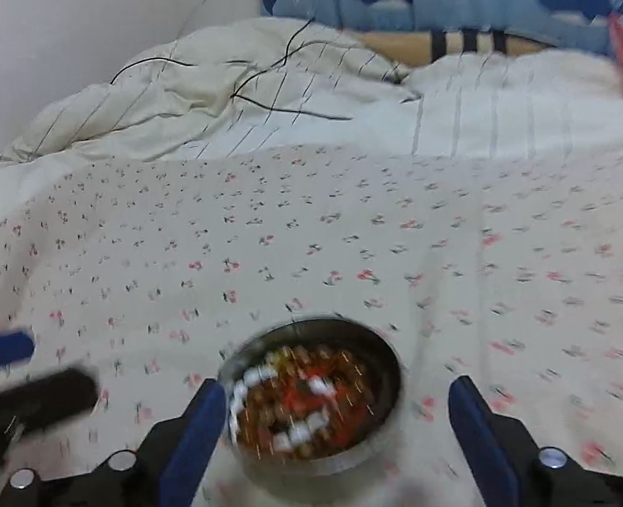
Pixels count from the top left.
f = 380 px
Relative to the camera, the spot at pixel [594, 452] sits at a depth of 5.2 inches.
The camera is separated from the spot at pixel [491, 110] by 18.8 inches.
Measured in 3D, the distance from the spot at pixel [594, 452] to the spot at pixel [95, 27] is 43.8 inches.
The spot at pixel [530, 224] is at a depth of 11.7 inches.
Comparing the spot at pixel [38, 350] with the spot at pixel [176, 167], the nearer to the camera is the spot at pixel [38, 350].
